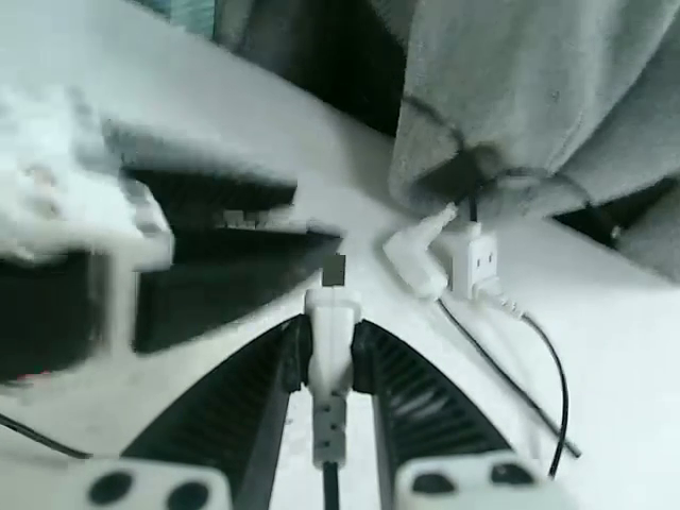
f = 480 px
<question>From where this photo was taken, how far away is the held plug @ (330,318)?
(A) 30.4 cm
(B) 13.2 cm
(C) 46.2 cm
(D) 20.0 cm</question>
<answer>(B) 13.2 cm</answer>
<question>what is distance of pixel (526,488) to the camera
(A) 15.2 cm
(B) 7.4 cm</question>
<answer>(B) 7.4 cm</answer>
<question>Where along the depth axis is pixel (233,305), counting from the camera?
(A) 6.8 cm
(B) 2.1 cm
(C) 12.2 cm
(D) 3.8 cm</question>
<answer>(C) 12.2 cm</answer>
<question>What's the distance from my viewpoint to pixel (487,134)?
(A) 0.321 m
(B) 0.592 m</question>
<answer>(A) 0.321 m</answer>
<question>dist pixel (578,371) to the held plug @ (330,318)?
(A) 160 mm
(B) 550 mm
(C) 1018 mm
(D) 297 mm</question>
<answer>(D) 297 mm</answer>
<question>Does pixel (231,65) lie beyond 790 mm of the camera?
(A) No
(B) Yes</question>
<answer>(A) No</answer>
